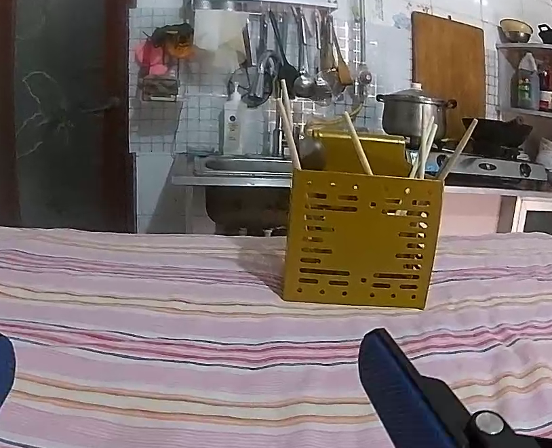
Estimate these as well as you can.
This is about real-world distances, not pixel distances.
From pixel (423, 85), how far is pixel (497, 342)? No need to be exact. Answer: The distance is about 64 inches.
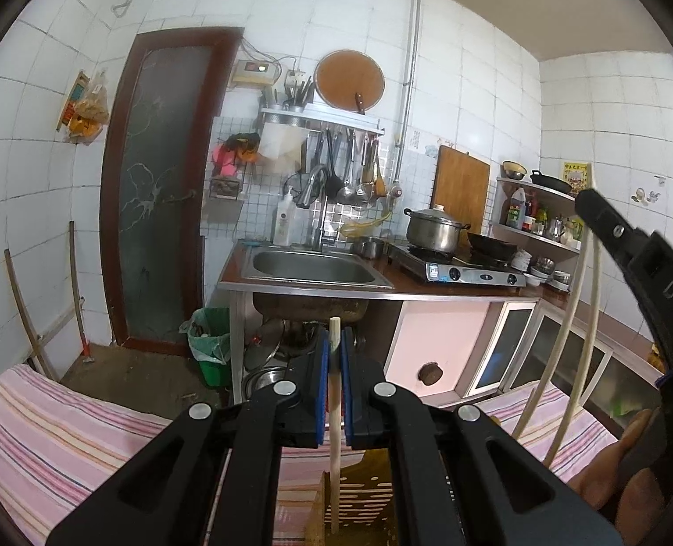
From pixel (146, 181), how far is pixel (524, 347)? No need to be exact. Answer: The distance is about 87 inches.
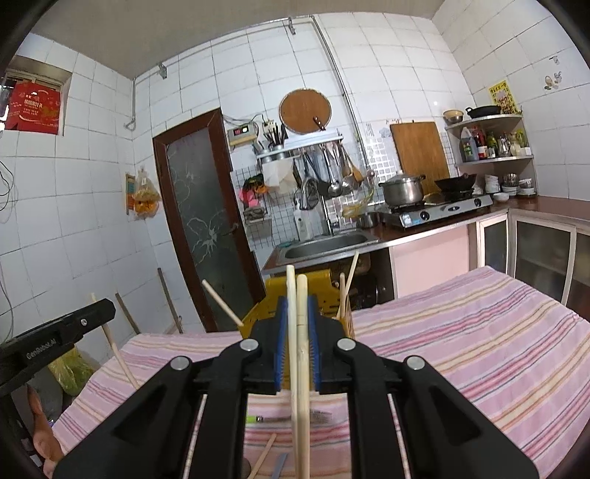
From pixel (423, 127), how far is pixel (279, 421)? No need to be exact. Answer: The distance is about 75 inches.
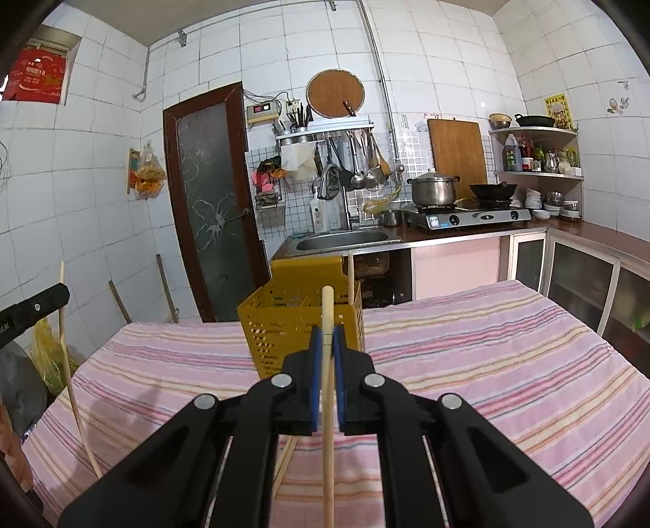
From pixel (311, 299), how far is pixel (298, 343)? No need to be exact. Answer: The distance is about 3 inches.
